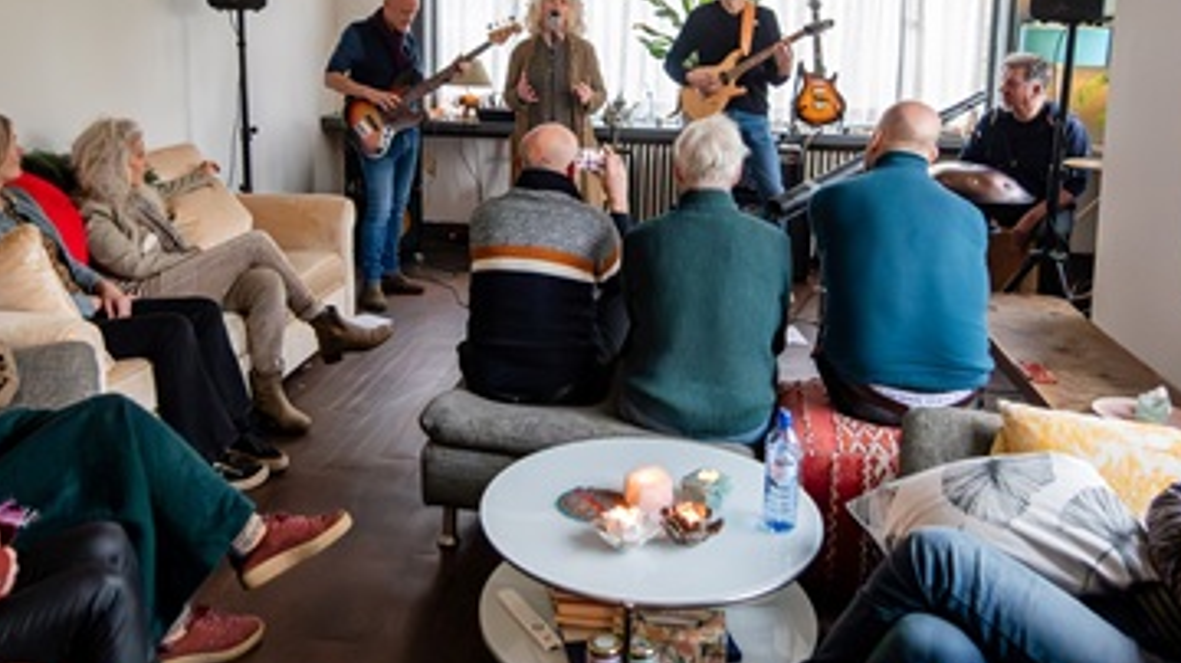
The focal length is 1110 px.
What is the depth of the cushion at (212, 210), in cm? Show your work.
Endpoints: (174, 227), (243, 201)
Physical size ~ 28.6 cm
Apparent size = sqrt((243 - 174)**2 + (227 - 201)**2) = 74 px
Depth = focal length * physical size / apparent size = 1110 * 28.6 / 74 = 429.0 cm
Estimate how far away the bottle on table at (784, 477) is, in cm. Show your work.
Endpoints: (783, 406), (781, 533)
Physical size ~ 24.7 cm
Apparent size = sqrt((783 - 781)**2 + (533 - 406)**2) = 127 px
Depth = focal length * physical size / apparent size = 1110 * 24.7 / 127 = 215.9 cm
